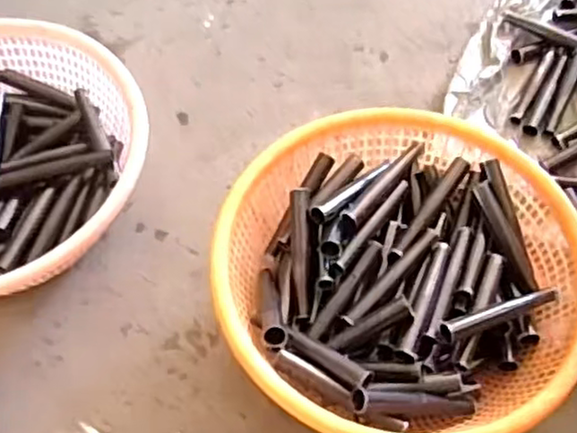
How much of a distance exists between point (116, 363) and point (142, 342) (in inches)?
1.48

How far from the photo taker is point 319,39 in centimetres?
105.3

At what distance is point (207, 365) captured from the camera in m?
0.793

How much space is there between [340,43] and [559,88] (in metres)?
0.330

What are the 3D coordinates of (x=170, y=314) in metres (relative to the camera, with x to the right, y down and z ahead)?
(-0.144, 0.119, 0.826)

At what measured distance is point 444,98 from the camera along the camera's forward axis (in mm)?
965

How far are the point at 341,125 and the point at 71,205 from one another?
0.348m

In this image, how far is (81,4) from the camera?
1093 millimetres

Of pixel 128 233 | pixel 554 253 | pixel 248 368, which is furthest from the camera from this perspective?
pixel 128 233

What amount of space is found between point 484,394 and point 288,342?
228 millimetres

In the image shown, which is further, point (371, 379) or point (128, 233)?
point (128, 233)

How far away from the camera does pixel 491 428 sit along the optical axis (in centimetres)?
64.1

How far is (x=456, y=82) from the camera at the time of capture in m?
0.984

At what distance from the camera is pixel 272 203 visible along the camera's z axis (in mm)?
822

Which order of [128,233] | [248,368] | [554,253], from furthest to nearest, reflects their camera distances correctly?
[128,233] > [554,253] > [248,368]

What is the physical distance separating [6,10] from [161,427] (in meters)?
0.732

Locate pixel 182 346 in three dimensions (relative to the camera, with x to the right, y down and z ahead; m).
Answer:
(-0.127, 0.155, 0.806)

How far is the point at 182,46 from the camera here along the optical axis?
1.054m

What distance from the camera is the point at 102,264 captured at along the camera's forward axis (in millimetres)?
857

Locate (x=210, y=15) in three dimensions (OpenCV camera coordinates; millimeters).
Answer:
(-125, -324, 1090)

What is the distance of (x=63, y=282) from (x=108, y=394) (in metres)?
0.154

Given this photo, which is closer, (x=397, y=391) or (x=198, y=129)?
(x=397, y=391)

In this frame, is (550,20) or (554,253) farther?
(550,20)
